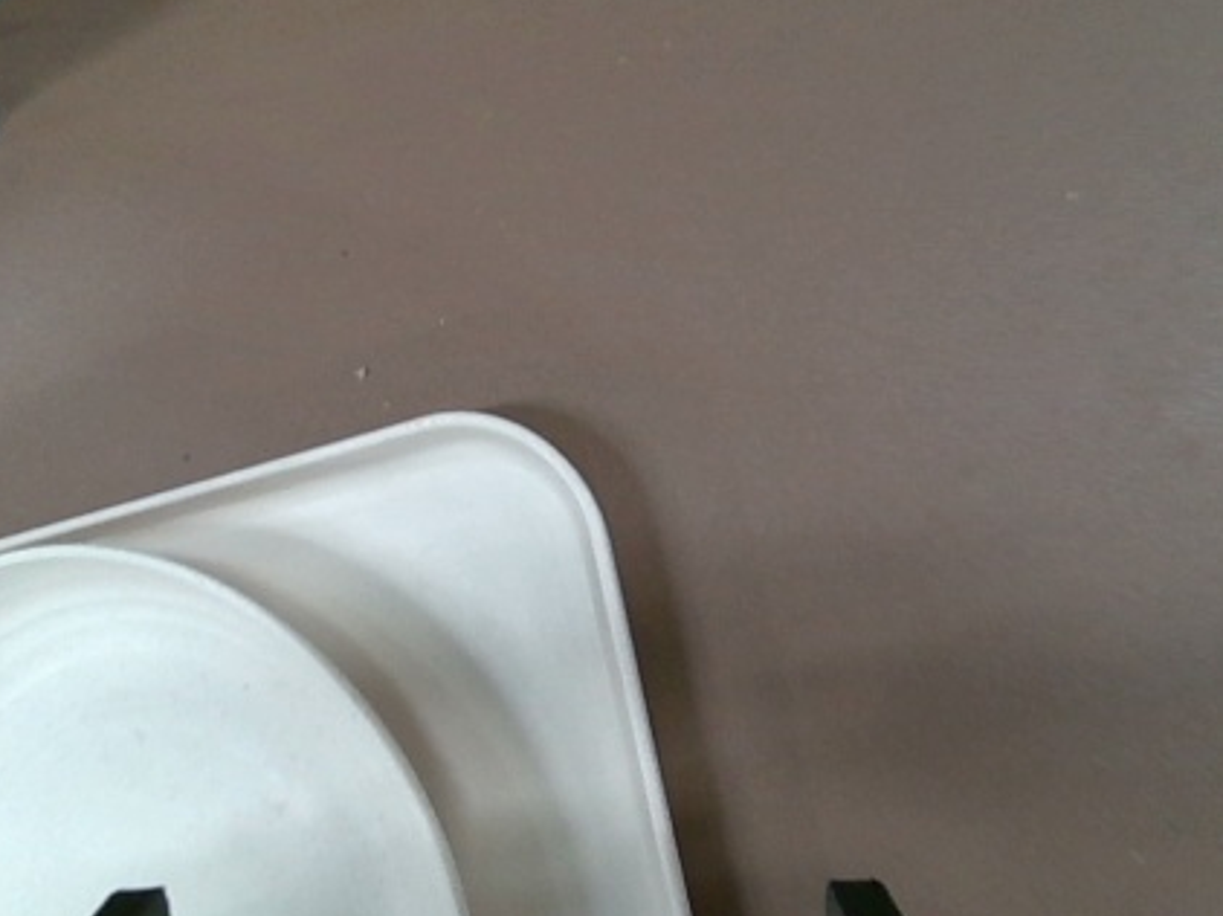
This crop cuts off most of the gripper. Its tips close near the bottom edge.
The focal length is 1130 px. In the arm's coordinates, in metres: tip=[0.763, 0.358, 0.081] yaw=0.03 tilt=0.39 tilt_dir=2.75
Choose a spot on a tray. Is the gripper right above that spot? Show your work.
Tray: pixel (436, 552)
Where the gripper would land: (650, 792)
Error right in the picture ≈ -0.048 m
Error up in the picture ≈ 0.051 m
Picture right, in the arm's axes = (cos(yaw), sin(yaw)) = (cos(0.03), sin(0.03)) = (1.000, 0.030)
Picture up, in the arm's axes = (-sin(yaw), cos(yaw)) = (-0.030, 1.000)
Move = error right × picture right + error up × picture up = -0.048 × (1.000, 0.030) + 0.051 × (-0.030, 1.000) = (-0.050, 0.050) m
Goal = tip + move = (0.763, 0.358) + (-0.050, 0.050) = (0.713, 0.408) m
Distance to move = √((-0.050)² + 0.050²) = 0.071 m
Lined up (within 0.02 m)? 0.071 ≥ 0.02, so no
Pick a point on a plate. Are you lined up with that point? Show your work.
Plate: pixel (82, 723)
Where the gripper would land: (650, 792)
Error right in the picture ≈ -0.149 m
Error up in the picture ≈ 0.009 m
Picture right, in the arm's axes = (cos(yaw), sin(yaw)) = (cos(0.03), sin(0.03)) = (1.000, 0.030)
Picture up, in the arm's axes = (-sin(yaw), cos(yaw)) = (-0.030, 1.000)
Move = error right × picture right + error up × picture up = -0.149 × (1.000, 0.030) + 0.009 × (-0.030, 1.000) = (-0.149, 0.005) m
Goal = tip + move = (0.763, 0.358) + (-0.149, 0.005) = (0.614, 0.363) m
Distance to move = √((-0.149)² + 0.005²) = 0.149 m
Lined up (within 0.02 m)? 0.149 ≥ 0.02, so no
